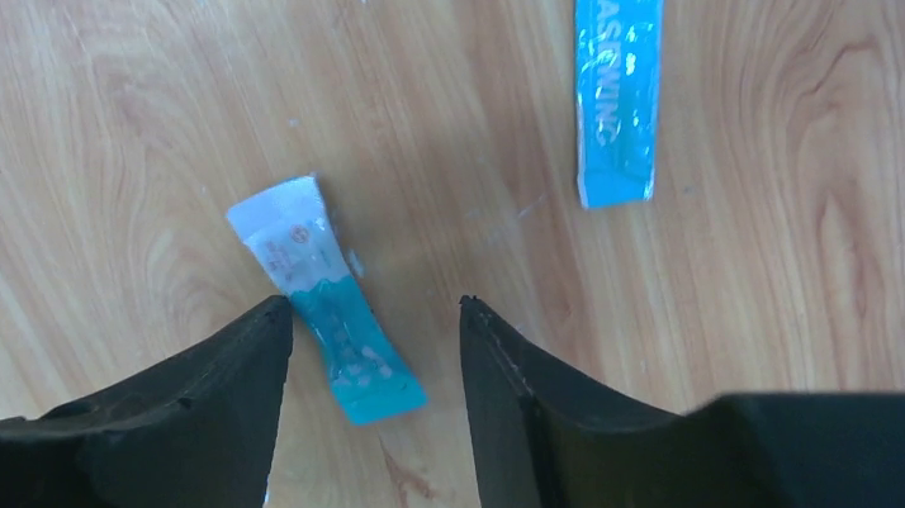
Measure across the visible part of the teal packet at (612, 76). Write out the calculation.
Real size ≈ 2.3 cm
Edges: (577, 76), (659, 76)
Apparent size = 659 − 577 = 82 px
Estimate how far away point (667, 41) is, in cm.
14.9
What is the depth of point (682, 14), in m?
0.148
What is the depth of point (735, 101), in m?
0.156
